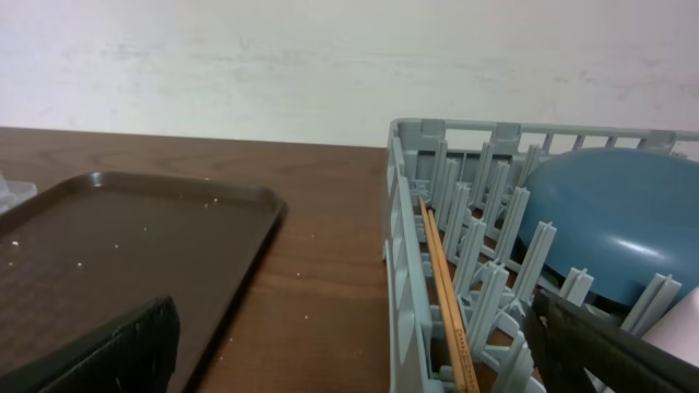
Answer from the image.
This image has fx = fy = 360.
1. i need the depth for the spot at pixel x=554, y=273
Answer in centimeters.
The depth is 29.9 cm.
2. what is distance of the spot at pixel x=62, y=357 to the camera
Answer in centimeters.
It's roughly 6.5 cm from the lens.
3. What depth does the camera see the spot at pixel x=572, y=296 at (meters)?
That's 0.226 m.
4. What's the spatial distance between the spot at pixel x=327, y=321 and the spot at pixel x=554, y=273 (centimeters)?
I get 19.7 cm.
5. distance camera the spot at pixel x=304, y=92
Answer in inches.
The depth is 22.7 in.
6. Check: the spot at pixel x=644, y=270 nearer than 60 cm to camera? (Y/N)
Y
